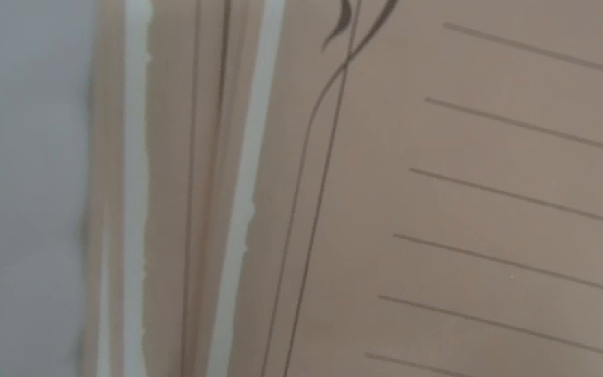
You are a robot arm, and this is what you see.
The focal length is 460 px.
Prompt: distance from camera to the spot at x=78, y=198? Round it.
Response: Close to 11 centimetres.

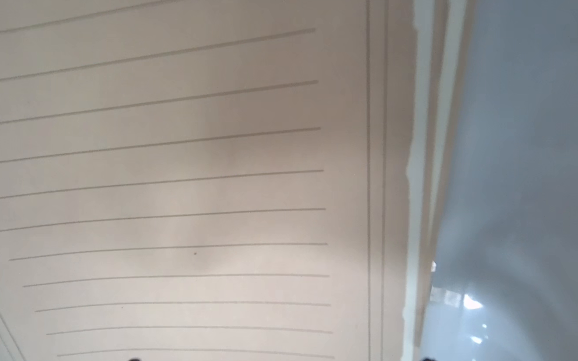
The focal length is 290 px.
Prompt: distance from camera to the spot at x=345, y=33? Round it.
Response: Close to 8 centimetres.

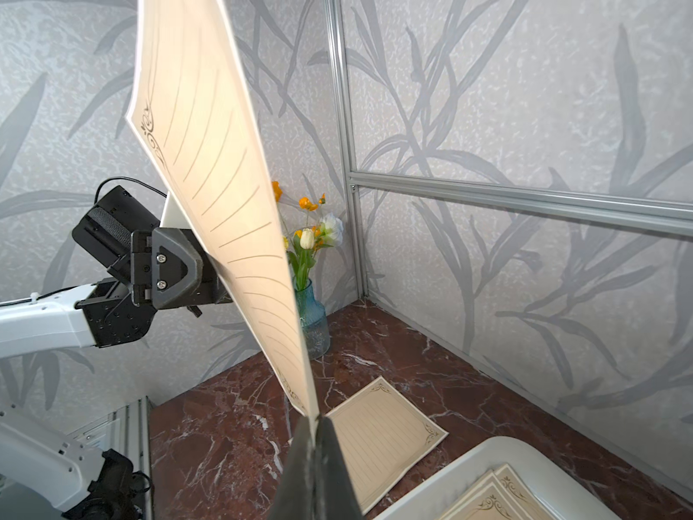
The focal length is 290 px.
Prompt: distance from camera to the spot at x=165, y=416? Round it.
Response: Close to 67 centimetres.

